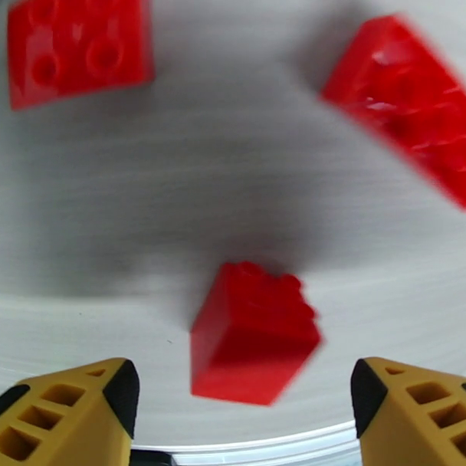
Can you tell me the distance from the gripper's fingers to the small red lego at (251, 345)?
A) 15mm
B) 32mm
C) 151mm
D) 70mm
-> A
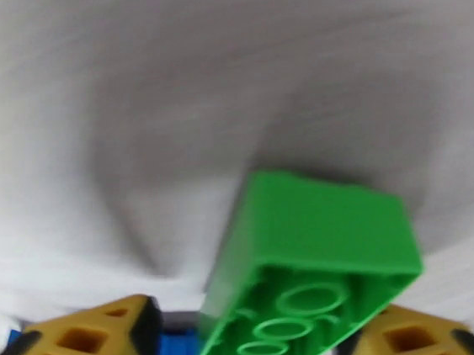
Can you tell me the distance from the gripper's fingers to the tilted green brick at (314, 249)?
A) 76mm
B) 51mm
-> B
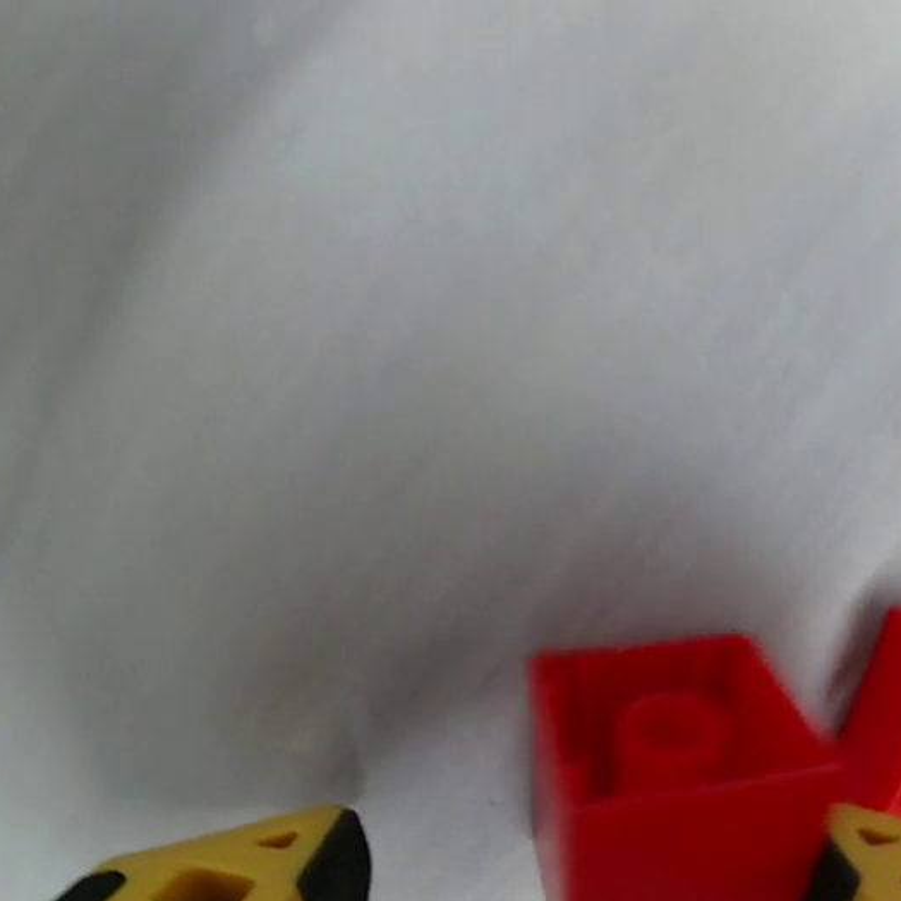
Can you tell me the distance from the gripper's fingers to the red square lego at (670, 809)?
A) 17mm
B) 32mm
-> B
